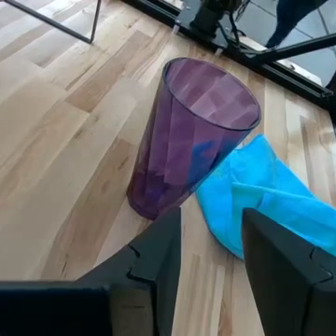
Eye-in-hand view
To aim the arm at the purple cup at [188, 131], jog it 0.011m to the left and 0.004m up.
